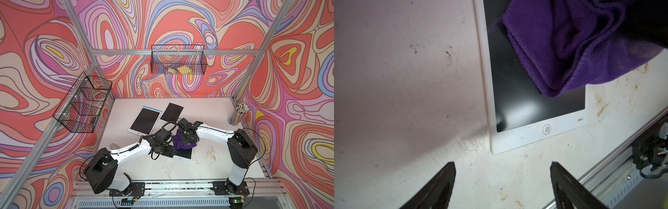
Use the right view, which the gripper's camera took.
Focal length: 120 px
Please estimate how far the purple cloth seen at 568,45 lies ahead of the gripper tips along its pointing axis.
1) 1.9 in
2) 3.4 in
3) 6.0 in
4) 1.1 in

2

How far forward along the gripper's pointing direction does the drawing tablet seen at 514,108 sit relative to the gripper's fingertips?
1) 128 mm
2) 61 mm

2

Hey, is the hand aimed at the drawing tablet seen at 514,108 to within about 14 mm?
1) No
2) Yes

1

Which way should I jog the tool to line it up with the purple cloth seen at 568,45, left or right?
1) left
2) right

2

